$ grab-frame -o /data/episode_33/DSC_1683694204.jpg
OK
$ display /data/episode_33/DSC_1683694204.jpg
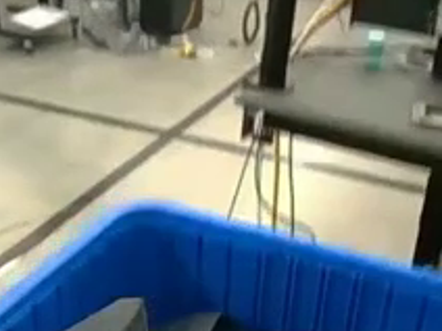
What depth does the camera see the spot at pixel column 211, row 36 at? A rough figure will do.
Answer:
roughly 4.8 metres
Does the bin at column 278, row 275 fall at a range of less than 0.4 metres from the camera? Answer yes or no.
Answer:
no
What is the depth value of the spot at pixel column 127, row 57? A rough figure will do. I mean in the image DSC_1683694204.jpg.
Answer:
roughly 4.4 metres
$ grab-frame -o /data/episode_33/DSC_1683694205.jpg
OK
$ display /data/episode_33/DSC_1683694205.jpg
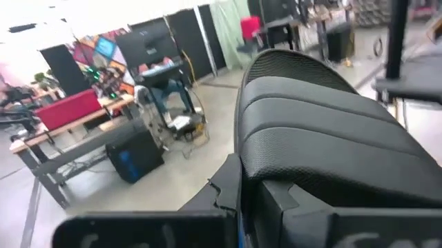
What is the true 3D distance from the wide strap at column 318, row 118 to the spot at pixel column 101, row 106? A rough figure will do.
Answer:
roughly 2.7 metres
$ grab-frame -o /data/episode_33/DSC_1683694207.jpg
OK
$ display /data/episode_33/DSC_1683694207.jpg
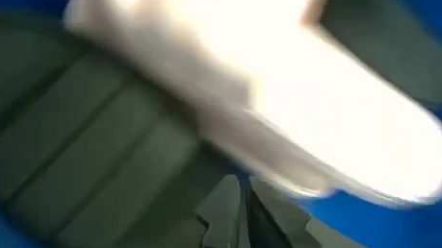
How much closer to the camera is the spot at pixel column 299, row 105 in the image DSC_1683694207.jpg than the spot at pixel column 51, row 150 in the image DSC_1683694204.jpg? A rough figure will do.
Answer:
3.0 metres
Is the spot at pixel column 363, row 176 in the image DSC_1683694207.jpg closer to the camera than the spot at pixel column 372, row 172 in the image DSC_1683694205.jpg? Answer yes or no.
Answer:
no
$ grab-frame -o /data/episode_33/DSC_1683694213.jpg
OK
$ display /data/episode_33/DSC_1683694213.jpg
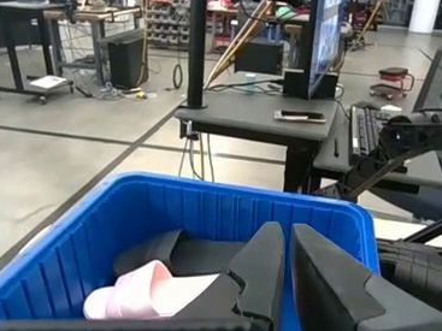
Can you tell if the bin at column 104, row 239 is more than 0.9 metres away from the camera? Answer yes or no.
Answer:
no
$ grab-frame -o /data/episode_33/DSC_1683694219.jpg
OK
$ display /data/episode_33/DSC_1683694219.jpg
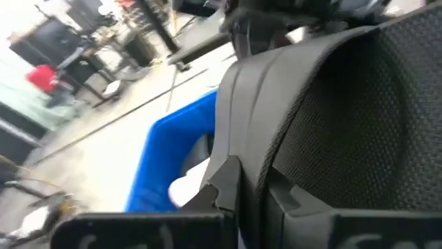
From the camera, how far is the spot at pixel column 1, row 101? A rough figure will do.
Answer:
roughly 4.1 metres
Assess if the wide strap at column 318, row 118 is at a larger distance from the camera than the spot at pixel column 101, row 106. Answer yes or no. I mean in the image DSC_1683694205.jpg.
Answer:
no
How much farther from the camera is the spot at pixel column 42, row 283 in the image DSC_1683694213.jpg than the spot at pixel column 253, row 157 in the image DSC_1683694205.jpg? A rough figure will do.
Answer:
0.4 metres
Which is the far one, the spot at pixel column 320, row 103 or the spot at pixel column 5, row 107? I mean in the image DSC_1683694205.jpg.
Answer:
the spot at pixel column 5, row 107
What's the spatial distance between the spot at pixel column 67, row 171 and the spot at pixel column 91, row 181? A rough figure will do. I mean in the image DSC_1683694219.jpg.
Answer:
roughly 0.9 metres
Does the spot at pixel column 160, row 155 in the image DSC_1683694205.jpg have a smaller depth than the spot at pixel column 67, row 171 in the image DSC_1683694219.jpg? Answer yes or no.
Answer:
yes
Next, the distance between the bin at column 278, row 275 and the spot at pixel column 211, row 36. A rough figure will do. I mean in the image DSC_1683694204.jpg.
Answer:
roughly 4.3 metres
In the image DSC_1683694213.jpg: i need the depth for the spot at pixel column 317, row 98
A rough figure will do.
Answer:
roughly 1.3 metres
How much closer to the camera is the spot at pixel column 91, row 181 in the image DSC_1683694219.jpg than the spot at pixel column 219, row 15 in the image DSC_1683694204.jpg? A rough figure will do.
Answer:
2.4 metres
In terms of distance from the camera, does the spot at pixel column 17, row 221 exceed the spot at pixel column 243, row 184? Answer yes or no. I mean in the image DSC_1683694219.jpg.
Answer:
yes
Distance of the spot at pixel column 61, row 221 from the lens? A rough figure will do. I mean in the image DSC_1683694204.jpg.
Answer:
roughly 2.6 metres
